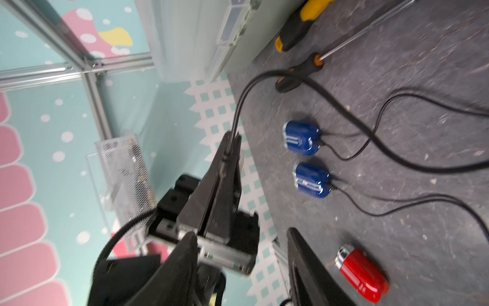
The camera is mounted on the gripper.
In this image, is the plugged blue shaver at 311,177 narrower than 5 inches? yes
